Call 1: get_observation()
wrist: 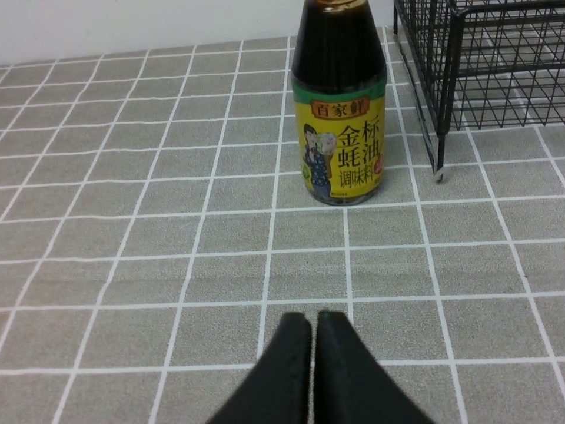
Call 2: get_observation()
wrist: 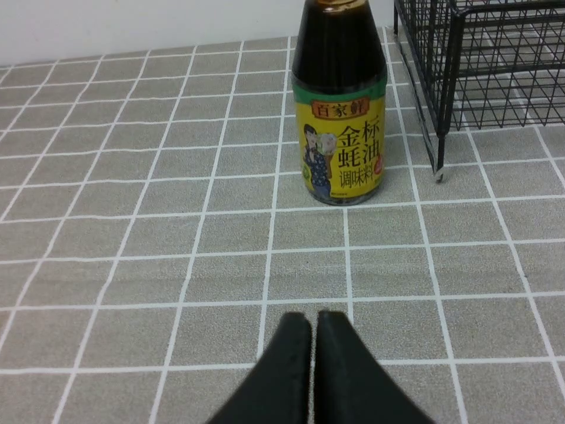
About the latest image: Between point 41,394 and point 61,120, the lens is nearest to point 41,394.
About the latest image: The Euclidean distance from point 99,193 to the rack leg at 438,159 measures 0.248m.
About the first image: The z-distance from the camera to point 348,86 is 0.307m.
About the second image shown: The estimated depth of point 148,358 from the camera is 0.287m.
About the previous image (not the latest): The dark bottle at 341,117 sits 0.319m from the camera.
